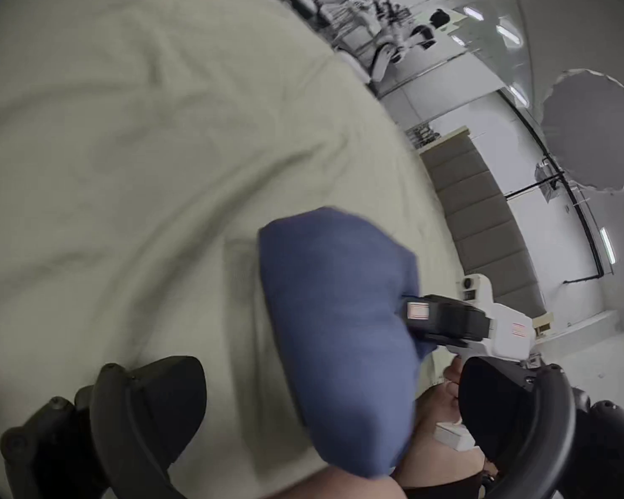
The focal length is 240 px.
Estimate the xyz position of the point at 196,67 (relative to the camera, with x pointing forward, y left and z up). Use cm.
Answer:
(15.7, 10.8, 16.0)

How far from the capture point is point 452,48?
229.5 centimetres

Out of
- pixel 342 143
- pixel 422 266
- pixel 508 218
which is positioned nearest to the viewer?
pixel 342 143

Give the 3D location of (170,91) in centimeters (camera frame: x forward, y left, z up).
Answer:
(13.2, 10.7, 11.4)

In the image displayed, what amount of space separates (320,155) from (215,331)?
0.743ft

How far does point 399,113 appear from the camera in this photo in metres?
2.758

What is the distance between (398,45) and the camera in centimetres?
172.7

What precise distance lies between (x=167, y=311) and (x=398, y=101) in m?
3.694

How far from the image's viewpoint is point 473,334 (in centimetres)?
19.5

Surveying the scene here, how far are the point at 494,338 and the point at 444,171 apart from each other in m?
1.249

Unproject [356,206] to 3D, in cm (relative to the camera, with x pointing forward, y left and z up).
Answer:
(29.2, -5.5, 5.4)

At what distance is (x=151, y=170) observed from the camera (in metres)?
0.110

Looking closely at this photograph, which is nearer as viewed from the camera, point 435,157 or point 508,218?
point 508,218

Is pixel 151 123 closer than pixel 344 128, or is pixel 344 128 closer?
pixel 151 123

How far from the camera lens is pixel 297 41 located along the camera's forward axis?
0.401 metres

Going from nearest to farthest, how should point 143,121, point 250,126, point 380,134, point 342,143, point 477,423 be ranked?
1. point 477,423
2. point 143,121
3. point 250,126
4. point 342,143
5. point 380,134

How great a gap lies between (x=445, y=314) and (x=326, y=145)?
24.7 cm

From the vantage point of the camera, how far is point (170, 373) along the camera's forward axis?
67 millimetres

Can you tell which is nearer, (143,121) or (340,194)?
(143,121)

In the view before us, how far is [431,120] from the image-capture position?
7.896 feet

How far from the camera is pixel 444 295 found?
541mm

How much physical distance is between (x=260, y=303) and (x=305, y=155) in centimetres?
16.6

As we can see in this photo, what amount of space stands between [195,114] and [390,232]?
307 millimetres
